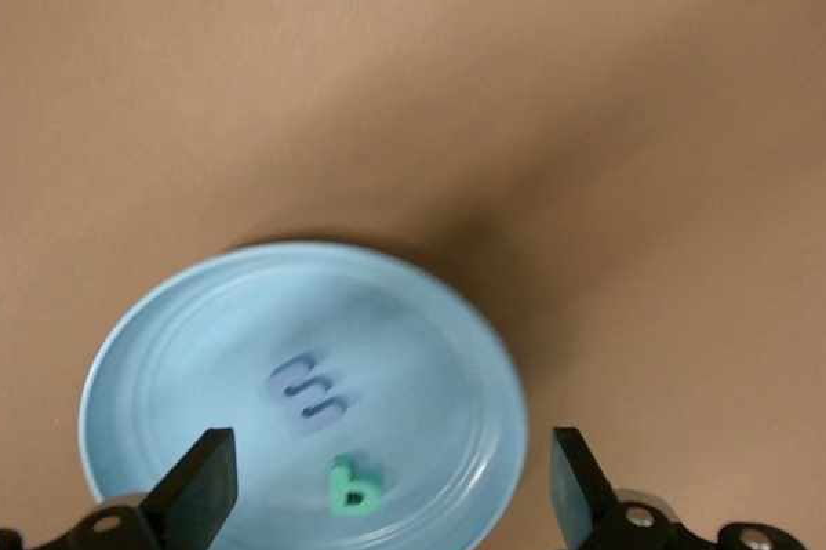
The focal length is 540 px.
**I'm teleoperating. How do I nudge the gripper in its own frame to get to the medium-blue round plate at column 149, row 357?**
11.4 cm left / 0.3 cm up / 7.2 cm forward

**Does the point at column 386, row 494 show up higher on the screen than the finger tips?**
no

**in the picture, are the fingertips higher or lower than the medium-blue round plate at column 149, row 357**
lower

